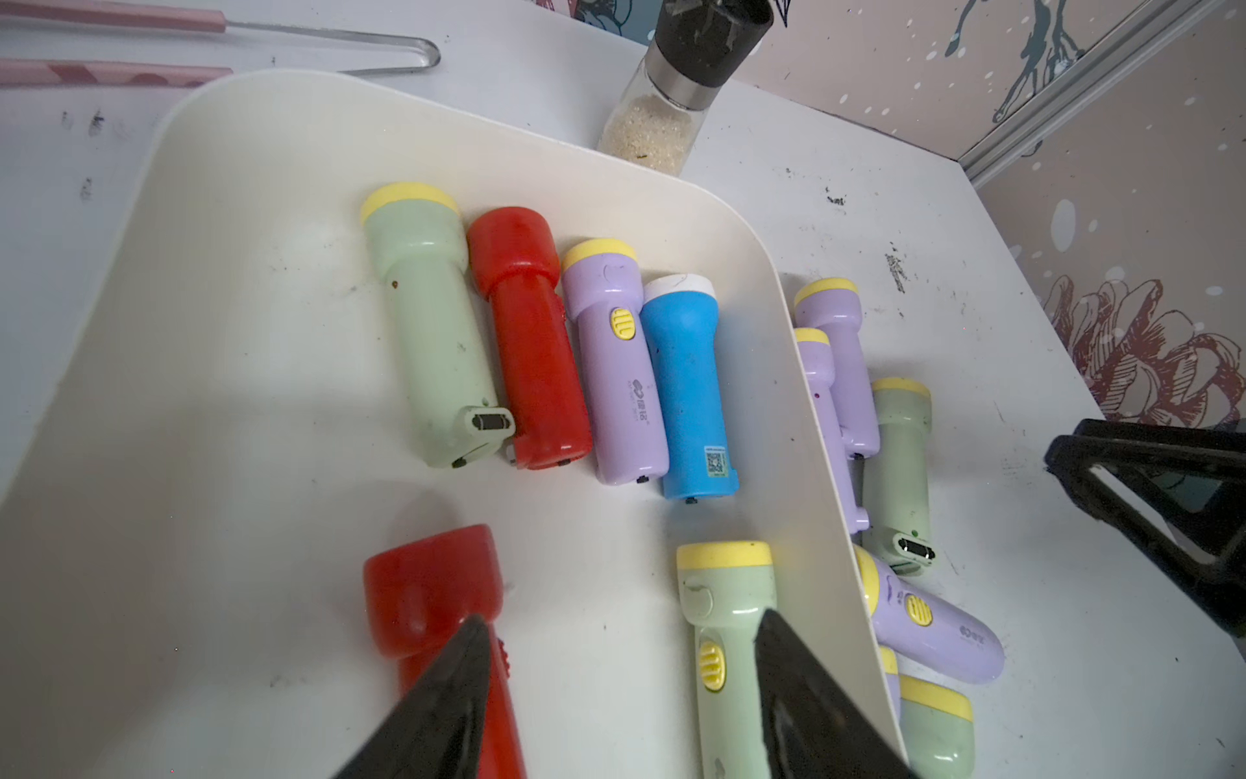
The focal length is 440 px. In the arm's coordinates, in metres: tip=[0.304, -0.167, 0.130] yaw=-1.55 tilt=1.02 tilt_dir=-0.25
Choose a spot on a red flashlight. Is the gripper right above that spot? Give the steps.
Red flashlight: pixel (430, 593)
Where the gripper would land: (512, 631)
Offset right in the image ≈ -0.037 m
Offset up in the image ≈ 0.010 m
Image right, in the arm's axes = (cos(yaw), sin(yaw)) = (cos(-1.55), sin(-1.55)) = (0.021, -1.000)
Image up, in the arm's axes = (-sin(yaw), cos(yaw)) = (1.000, 0.021)
Move = offset right × image right + offset up × image up = -0.037 × (0.021, -1.000) + 0.010 × (1.000, 0.021) = (0.009, 0.037) m
New position = tip + move = (0.304, -0.167) + (0.009, 0.037) = (0.313, -0.130) m
Distance to move = √(0.009² + 0.037²) = 0.038 m
Lined up (within 0.02 m)? 0.038 ≥ 0.02, so no
